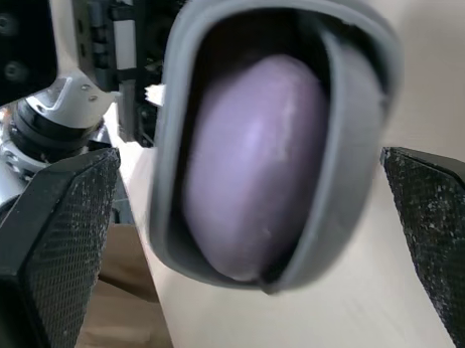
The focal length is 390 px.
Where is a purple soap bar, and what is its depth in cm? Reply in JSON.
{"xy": [262, 121], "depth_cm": 6.2}
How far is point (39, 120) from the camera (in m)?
0.260
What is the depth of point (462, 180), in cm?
7.0
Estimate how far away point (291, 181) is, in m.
0.062
